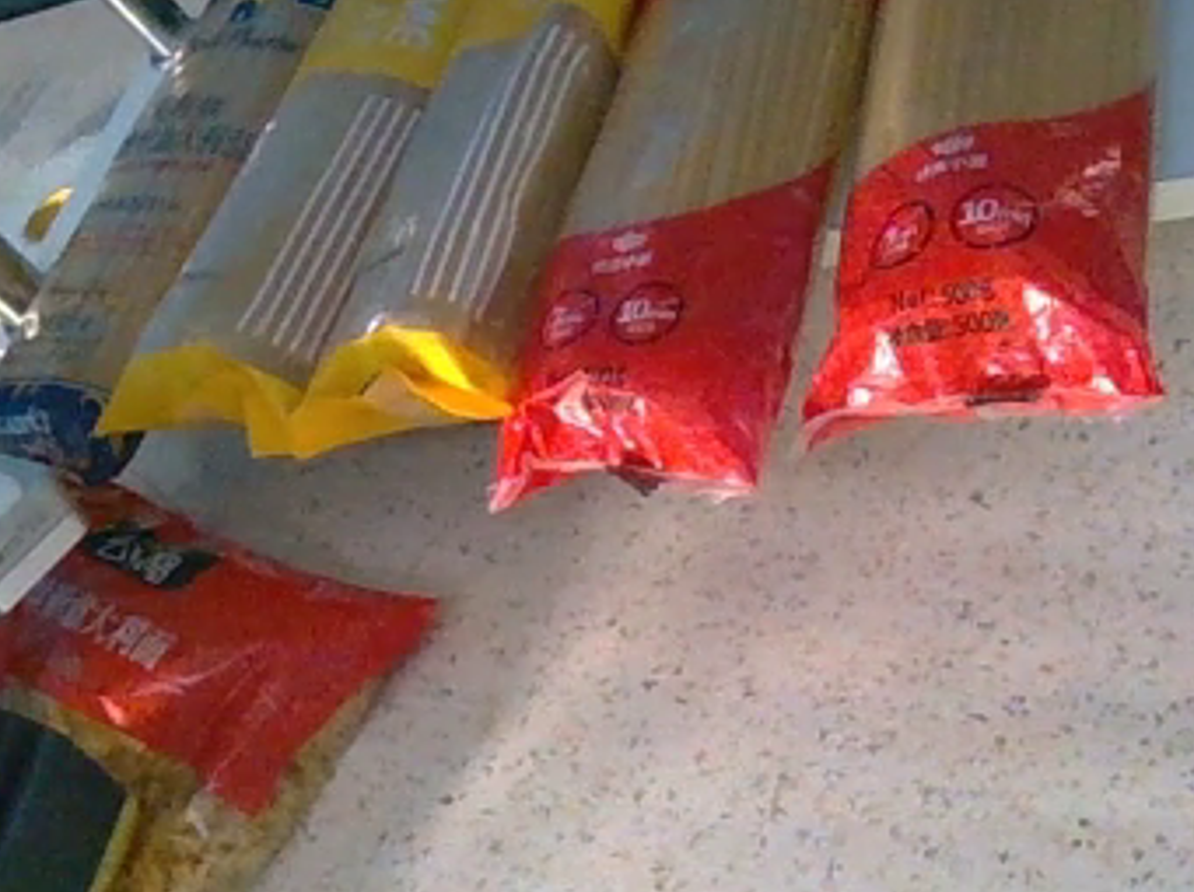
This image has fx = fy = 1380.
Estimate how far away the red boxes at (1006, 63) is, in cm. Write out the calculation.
Physical size ≈ 7.6 cm
Opposite edges: (868, 63), (1155, 65)
Size in the image = √((1155 − 868)² + (65 − 63)²) = 287 px
Depth = focal length × physical size / size in the image = 1380 × 7.6 / 287 = 36.5 cm
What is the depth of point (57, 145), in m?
0.78
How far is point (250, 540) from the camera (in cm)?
51.7
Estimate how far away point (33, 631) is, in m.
0.46
